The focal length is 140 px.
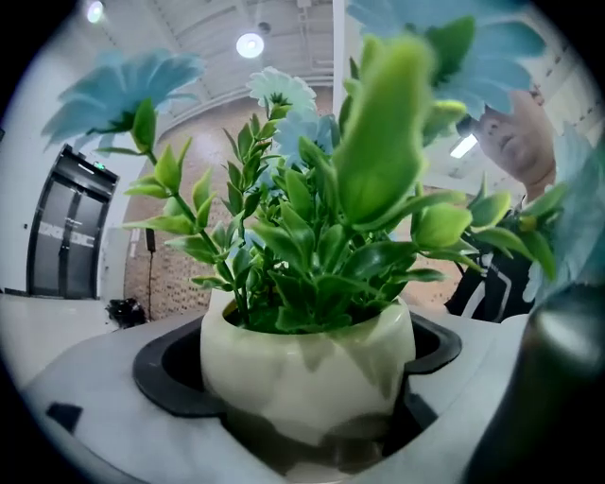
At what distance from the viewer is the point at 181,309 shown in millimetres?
1616

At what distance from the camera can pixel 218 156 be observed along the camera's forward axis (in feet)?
7.114

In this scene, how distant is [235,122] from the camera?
7.832ft

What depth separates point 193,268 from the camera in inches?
68.38

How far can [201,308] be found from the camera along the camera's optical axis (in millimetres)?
1599

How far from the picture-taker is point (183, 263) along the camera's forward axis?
1.769 meters

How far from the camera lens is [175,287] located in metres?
1.695

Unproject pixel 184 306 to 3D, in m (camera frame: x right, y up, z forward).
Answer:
(-1.782, -0.968, 1.621)

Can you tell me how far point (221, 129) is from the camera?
238.3 centimetres

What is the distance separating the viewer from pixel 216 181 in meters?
2.035
